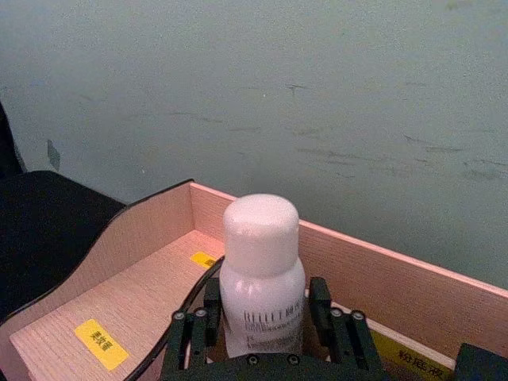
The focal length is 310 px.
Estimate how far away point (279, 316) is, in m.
0.14
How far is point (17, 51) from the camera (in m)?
0.62
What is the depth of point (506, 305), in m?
0.16
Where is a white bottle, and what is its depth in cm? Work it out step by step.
Pixel: (262, 277)
Endpoints: (220, 275), (304, 275)
Span in the image = 304 − 220 = 84 px
Physical span ≈ 4.1 cm
Distance = focal length × physical span ÷ span in the image = 310 × 4.1 ÷ 84 = 15.1 cm
